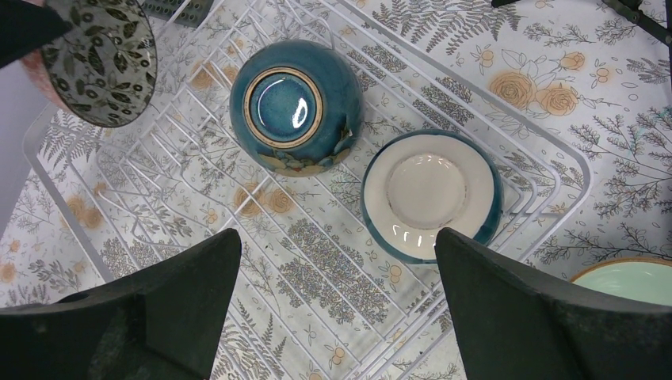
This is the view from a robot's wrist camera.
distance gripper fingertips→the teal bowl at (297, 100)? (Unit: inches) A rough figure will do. The fingertips are 6 inches from the teal bowl at (297, 100).
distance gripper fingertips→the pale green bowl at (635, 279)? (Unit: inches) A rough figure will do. The fingertips are 9 inches from the pale green bowl at (635, 279).
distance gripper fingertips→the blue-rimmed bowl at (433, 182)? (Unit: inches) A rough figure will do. The fingertips are 4 inches from the blue-rimmed bowl at (433, 182).
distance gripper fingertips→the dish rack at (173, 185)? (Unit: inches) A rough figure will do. The fingertips are 13 inches from the dish rack at (173, 185).
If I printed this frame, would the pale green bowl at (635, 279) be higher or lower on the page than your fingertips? In the frame, the pale green bowl at (635, 279) appears lower than the fingertips.
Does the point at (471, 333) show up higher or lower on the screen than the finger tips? In the picture, the point at (471, 333) appears lower than the finger tips.
